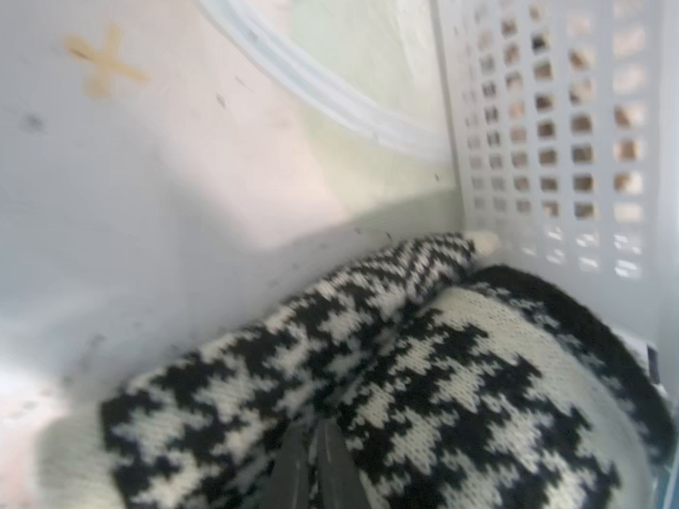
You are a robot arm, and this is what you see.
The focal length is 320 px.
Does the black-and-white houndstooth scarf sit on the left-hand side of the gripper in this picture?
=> Nope
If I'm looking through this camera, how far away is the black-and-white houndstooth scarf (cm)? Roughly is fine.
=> 9 centimetres
